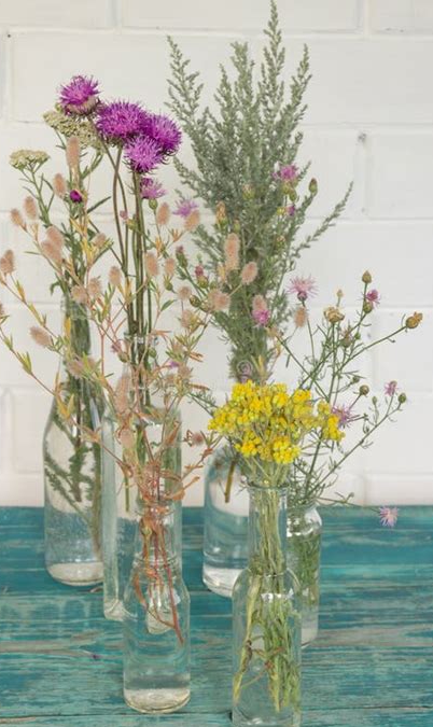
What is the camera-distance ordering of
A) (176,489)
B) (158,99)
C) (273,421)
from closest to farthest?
(273,421) < (176,489) < (158,99)

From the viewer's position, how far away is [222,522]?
45.3 inches

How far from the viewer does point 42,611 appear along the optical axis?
3.64ft

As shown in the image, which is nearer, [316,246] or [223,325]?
[223,325]

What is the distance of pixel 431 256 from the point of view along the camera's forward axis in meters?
1.46

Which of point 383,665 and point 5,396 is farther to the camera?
point 5,396

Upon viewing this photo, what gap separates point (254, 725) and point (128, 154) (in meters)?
0.47

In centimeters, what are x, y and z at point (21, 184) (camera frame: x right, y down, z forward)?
(-25, -23, 140)

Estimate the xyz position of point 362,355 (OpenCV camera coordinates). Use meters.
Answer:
(0.19, -0.01, 1.48)

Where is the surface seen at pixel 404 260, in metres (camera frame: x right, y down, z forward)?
(0.25, -0.13, 1.46)

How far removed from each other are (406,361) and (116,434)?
62 centimetres

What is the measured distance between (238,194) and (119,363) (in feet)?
1.43

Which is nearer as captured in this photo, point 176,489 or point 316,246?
point 176,489

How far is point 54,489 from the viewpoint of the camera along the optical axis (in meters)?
1.14

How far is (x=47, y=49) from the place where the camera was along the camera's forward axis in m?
1.37

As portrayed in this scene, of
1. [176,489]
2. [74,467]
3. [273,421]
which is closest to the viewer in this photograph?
[273,421]

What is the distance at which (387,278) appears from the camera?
146 centimetres

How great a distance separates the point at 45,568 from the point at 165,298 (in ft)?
1.26

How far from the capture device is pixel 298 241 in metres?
1.44

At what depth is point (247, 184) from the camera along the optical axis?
1065 millimetres

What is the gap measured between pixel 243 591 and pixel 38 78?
78cm

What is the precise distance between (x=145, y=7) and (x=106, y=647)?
2.56 feet

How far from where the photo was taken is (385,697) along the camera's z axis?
3.11ft
